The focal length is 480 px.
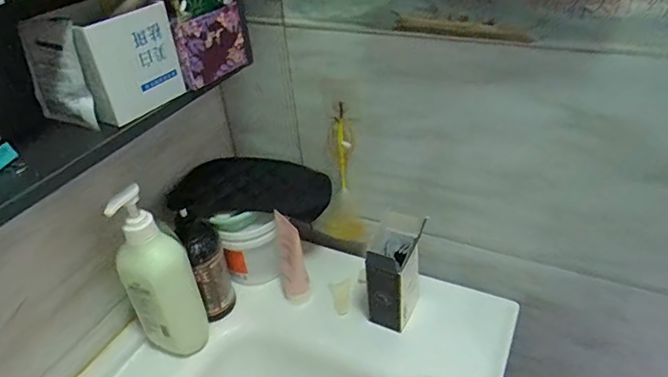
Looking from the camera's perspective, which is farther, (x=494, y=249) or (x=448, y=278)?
(x=448, y=278)

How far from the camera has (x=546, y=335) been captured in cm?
74.7

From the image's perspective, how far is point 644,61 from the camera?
46.5cm

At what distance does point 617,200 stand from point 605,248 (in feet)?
0.25

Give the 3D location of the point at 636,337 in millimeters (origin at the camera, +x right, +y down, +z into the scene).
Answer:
(417, 206, 657)

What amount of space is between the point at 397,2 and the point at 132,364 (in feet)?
1.88

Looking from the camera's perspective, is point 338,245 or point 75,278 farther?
point 338,245

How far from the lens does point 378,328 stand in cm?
70.7

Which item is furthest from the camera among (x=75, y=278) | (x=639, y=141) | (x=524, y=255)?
(x=524, y=255)

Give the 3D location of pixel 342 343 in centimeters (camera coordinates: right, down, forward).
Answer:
(1.2, 22.2, 68.3)

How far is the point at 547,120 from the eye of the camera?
562 millimetres

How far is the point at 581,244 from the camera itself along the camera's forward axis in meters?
0.63

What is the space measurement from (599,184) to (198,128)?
55.9 cm

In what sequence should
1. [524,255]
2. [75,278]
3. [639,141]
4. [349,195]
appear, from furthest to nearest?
[349,195] > [524,255] > [75,278] > [639,141]

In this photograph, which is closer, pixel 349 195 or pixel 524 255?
pixel 524 255

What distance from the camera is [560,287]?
676 mm

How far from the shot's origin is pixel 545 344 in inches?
29.76

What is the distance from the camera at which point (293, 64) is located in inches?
26.25

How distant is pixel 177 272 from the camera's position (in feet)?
1.95

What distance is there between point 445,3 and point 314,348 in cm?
48.1

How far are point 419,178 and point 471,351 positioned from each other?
0.834 ft

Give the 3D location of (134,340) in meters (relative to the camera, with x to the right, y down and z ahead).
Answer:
(-0.272, 0.206, 0.649)

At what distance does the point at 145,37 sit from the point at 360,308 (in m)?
0.46
